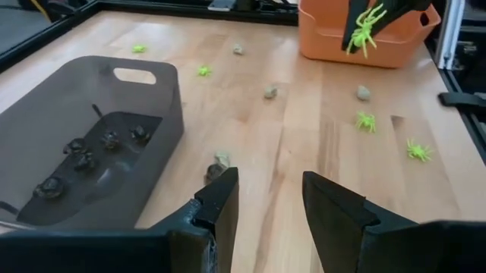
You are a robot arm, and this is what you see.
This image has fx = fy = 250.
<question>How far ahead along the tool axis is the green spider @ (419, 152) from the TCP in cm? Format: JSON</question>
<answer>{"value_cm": 16.9}</answer>
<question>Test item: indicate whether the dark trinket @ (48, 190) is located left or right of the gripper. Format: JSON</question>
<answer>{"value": "left"}</answer>
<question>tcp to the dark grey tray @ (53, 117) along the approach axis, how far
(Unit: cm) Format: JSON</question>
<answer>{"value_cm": 16.6}</answer>
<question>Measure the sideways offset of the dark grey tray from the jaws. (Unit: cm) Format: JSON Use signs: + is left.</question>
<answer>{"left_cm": 22.4}</answer>
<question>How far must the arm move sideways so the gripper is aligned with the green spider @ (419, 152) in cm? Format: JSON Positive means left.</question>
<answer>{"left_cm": -19.6}</answer>
